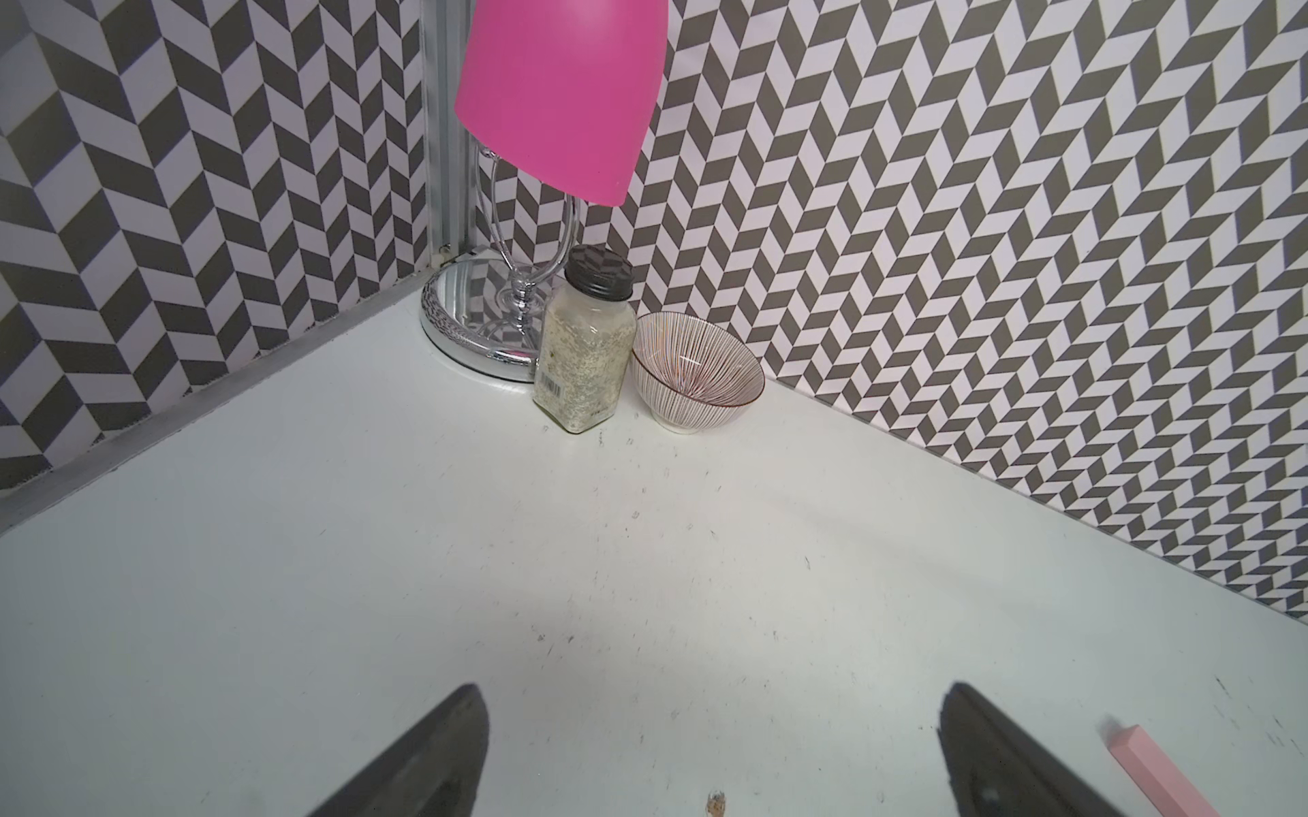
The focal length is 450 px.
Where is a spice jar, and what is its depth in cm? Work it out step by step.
Location: (583, 353)
Opposite edges: (569, 432), (606, 247)
Size in the image = sqrt((606 - 569)**2 + (432 - 247)**2) = 189 px
Physical size ~ 12.4 cm
Depth = focal length * physical size / size in the image = 450 * 12.4 / 189 = 29.5 cm
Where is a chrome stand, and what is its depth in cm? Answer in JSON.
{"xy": [466, 318], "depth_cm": 36.5}
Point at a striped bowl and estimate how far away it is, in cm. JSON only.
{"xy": [698, 381], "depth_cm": 41.2}
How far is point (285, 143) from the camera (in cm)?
31.2
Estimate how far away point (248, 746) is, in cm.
17.4
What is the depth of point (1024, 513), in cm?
51.7
